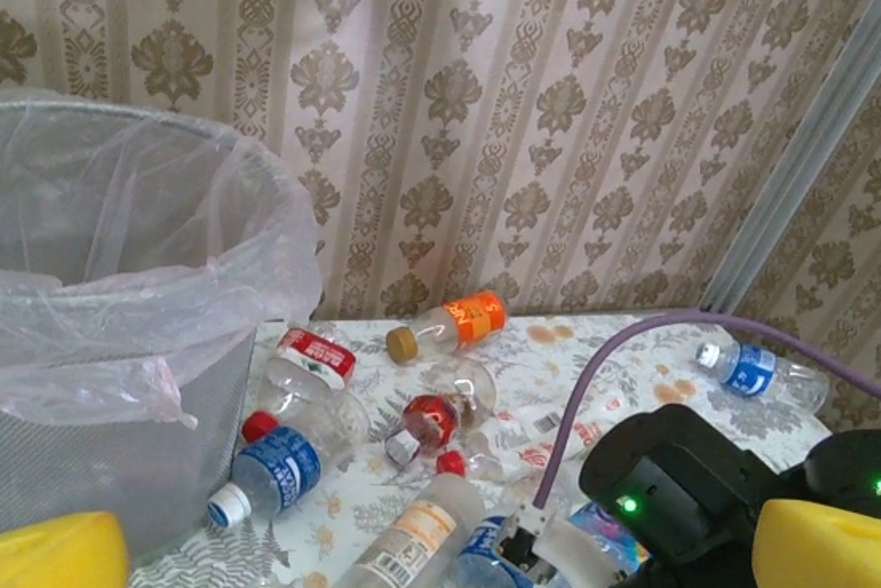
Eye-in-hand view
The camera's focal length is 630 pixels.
To hold on to the white cap at (228, 507) for as long as possible while panning, which way should the camera go, right or left? Answer: left
To spot the white cap at (228, 507) near the beginning of an edge-to-edge sweep of the photo, should the sweep begin at the left or right edge? Answer: left
If you guide a person sharing the camera's view toward the blue-labelled bottle at (277, 468) by clock directions, with 12 straight ahead, is it closer to 3 o'clock or 9 o'clock? Answer: 9 o'clock
